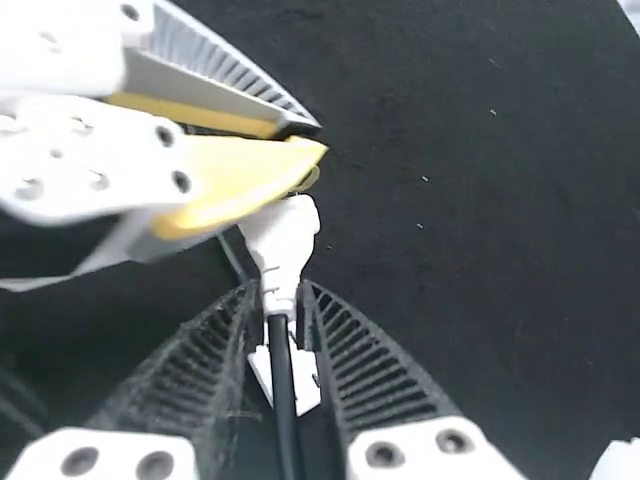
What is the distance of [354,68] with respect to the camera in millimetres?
269

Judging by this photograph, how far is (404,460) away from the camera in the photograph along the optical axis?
0.063 m

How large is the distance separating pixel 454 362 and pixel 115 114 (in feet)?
0.715

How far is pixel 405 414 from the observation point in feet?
0.259

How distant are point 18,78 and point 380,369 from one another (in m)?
0.085

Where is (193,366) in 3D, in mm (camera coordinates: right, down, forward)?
(-24, 27, 92)

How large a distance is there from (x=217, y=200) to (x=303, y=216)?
0.112 ft

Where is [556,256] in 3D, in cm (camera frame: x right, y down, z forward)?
(15.1, 1.4, 28.4)

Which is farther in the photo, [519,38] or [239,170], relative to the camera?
[519,38]

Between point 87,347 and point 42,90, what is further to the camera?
point 87,347

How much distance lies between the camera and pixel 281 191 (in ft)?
0.410

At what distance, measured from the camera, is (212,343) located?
0.332 feet

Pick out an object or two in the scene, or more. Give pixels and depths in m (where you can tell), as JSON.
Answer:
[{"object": "white plug", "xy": [284, 240], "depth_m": 0.128}, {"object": "black cord", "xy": [284, 390]}]

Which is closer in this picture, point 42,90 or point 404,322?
point 42,90

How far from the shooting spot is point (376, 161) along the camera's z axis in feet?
0.854

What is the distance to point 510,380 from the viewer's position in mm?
256

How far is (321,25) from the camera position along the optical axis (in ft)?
0.881
